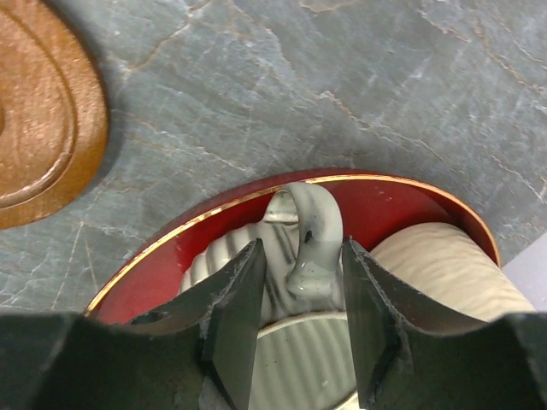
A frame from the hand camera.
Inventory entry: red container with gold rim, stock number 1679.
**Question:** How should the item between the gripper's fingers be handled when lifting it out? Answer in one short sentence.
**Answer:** Grip it firmly by its handle and lift it slowly so it doesn't knock against the things around it.

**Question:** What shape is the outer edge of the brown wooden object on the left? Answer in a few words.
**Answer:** Rounded, like a disc

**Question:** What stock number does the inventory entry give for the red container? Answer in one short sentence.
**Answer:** The stock number given is 1679.

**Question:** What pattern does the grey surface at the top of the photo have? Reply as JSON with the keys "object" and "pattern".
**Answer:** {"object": "grey surface", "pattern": "marble-like veins"}

**Question:** Judging from the image, how far is the cream mug at 446,260 from the spot at pixel 191,28, in cm?
**Answer:** About 17.5 cm.

